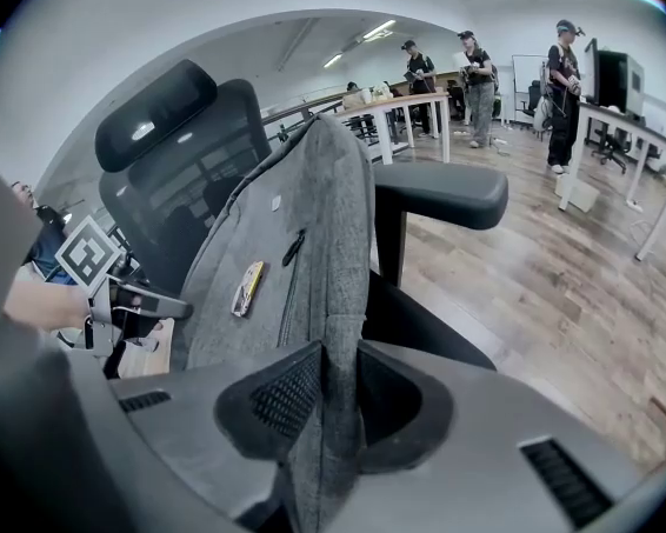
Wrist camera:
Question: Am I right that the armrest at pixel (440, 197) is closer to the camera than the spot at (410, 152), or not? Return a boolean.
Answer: true

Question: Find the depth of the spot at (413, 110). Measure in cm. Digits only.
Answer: 275.6

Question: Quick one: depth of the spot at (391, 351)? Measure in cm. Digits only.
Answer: 9.0

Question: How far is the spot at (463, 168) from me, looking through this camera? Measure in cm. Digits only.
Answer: 12.8

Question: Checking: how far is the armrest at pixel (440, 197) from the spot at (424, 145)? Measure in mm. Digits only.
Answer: 3115

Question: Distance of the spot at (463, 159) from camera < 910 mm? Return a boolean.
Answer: false

